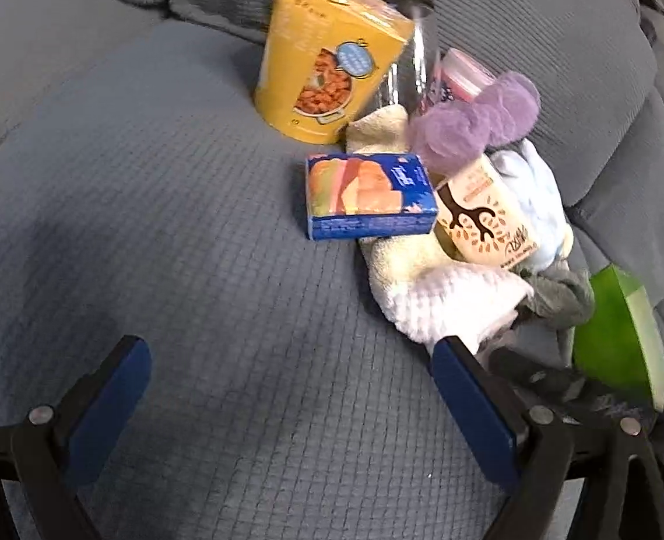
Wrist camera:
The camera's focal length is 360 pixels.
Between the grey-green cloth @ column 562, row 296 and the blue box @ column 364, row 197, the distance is 148mm.
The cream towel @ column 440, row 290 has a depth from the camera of 180mm.
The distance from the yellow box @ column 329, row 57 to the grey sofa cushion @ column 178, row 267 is 160mm.
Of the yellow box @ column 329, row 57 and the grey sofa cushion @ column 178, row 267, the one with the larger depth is the yellow box.
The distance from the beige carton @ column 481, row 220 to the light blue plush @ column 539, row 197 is 58mm.
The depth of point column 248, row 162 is 220mm.
